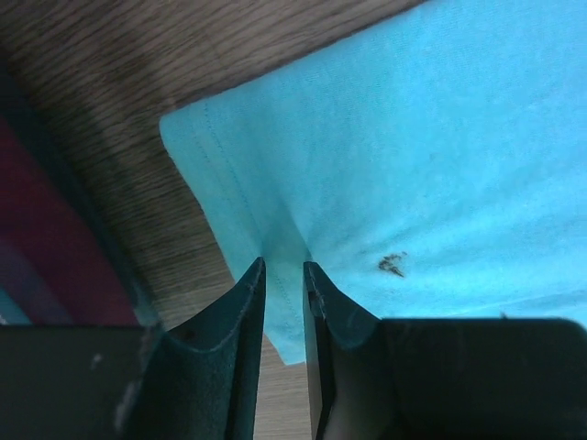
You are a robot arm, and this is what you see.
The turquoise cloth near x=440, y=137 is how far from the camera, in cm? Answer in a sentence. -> The depth of the turquoise cloth near x=440, y=137 is 12.2 cm.
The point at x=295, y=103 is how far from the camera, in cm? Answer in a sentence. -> The depth of the point at x=295, y=103 is 12.3 cm.
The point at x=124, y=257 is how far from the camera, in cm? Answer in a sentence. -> The depth of the point at x=124, y=257 is 17.5 cm.
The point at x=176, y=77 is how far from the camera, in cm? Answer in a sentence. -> The depth of the point at x=176, y=77 is 12.7 cm.
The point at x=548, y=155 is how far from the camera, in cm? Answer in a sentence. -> The depth of the point at x=548, y=155 is 11.9 cm.
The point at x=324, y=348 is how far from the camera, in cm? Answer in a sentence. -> The depth of the point at x=324, y=348 is 6.4 cm.
